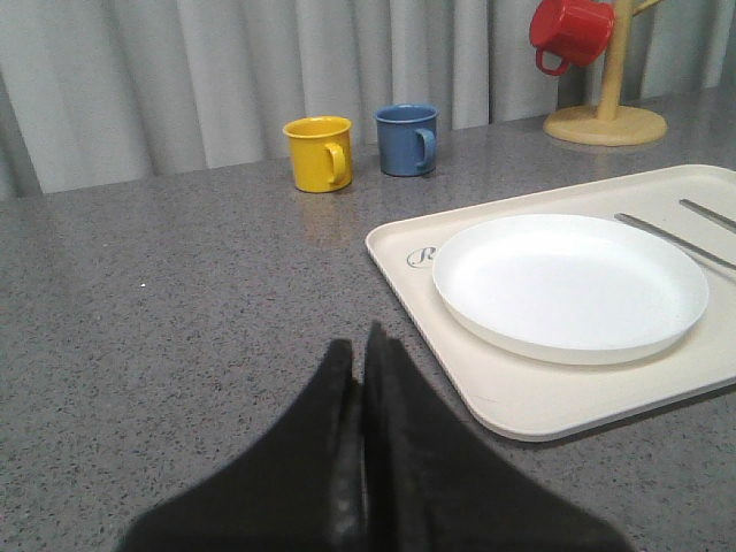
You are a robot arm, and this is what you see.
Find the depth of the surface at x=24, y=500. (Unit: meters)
0.290 m
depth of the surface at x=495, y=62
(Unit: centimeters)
80.2 cm
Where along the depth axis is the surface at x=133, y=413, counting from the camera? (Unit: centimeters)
34.0 cm
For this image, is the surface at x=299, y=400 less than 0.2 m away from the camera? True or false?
true
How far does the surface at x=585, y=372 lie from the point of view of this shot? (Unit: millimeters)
340 mm
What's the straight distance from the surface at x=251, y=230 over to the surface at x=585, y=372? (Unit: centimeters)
34.3 cm
